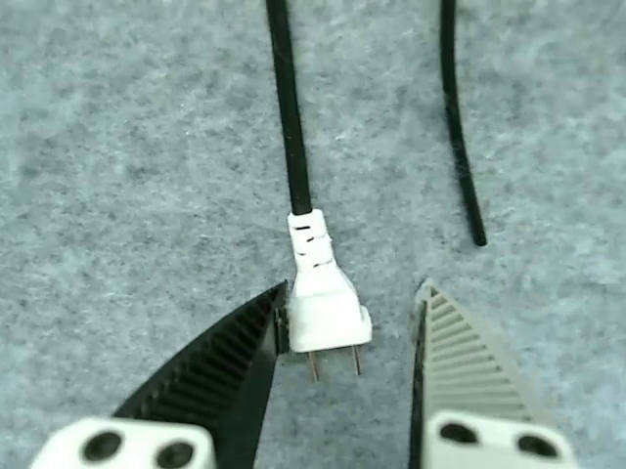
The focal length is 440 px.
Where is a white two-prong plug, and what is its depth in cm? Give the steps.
Position in the image: (327, 315)
Opposite edges: (322, 212), (331, 348)
Span in the image = sqrt((331 - 322)^2 + (348 - 212)^2) = 136 px
True span: about 3.9 cm
Distance from the camera = focal length * true span / span in the image = 440 * 3.9 / 136 = 12.6 cm
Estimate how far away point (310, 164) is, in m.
0.12
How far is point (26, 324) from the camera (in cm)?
13.7
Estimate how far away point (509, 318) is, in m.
0.14
